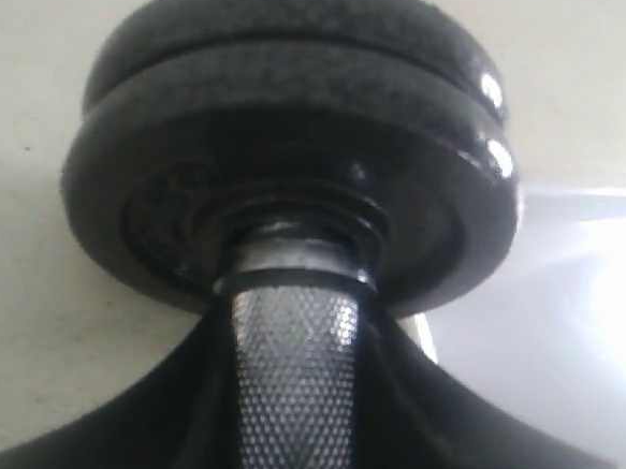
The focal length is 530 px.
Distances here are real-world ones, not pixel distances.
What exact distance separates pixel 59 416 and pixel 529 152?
240 millimetres

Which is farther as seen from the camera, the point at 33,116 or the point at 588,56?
the point at 588,56

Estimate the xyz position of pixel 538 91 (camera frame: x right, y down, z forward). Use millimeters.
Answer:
(128, -81, 302)

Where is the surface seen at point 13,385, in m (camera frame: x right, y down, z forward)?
(-0.070, 0.035, 0.124)

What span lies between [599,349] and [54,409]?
220mm

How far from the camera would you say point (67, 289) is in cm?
13.8

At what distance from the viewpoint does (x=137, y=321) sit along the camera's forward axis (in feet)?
0.471

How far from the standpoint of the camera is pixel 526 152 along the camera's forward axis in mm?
272

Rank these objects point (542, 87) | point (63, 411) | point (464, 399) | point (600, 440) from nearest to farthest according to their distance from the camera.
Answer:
point (464, 399) < point (63, 411) < point (600, 440) < point (542, 87)

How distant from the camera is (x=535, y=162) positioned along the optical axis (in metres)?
0.272

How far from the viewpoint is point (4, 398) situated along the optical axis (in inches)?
4.81

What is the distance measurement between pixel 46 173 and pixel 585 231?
24.7 cm

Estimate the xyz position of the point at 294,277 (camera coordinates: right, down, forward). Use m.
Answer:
(-0.003, 0.008, 0.098)

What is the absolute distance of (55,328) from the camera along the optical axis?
0.436ft

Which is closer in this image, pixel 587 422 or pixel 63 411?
pixel 63 411

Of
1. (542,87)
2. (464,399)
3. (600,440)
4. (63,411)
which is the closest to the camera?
(464,399)

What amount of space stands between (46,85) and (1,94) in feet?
0.042

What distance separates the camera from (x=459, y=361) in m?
0.196

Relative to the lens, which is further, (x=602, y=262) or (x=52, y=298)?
(x=602, y=262)

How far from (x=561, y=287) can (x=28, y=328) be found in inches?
8.46

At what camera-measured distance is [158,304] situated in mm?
148

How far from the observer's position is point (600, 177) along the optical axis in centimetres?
30.0

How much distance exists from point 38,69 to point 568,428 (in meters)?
0.227
